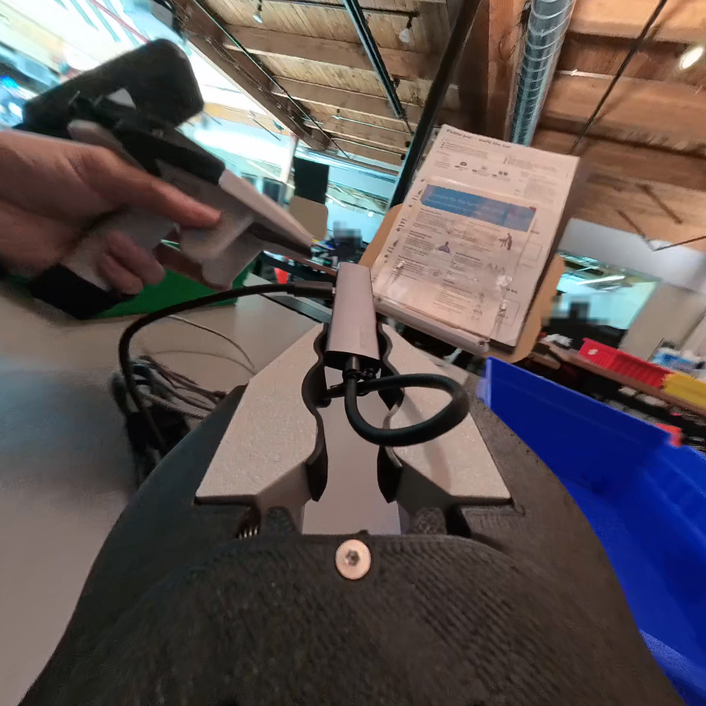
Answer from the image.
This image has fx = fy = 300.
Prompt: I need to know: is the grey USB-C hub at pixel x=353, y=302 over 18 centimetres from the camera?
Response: no

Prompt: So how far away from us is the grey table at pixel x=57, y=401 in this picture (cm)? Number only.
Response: 21.6

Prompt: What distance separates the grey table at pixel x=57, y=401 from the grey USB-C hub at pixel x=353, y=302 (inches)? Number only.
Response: 9.2

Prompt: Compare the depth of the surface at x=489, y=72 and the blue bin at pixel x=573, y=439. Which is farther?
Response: surface at x=489, y=72

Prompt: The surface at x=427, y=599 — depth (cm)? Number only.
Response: 4.5

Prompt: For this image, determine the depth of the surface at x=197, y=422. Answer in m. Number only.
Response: 0.242

